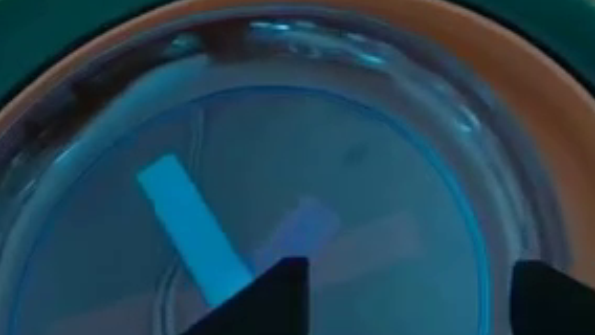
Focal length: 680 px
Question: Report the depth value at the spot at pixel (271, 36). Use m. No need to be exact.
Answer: About 0.19 meters

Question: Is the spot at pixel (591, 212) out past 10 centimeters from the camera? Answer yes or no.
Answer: Yes

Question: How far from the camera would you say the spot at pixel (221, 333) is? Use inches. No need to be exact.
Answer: About 3 inches

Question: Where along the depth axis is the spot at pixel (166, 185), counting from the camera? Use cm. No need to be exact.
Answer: About 19 centimeters

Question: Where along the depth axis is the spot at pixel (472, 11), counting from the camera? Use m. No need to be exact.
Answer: About 0.18 meters

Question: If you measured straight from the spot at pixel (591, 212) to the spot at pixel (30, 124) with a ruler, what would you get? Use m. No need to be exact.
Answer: About 0.15 meters

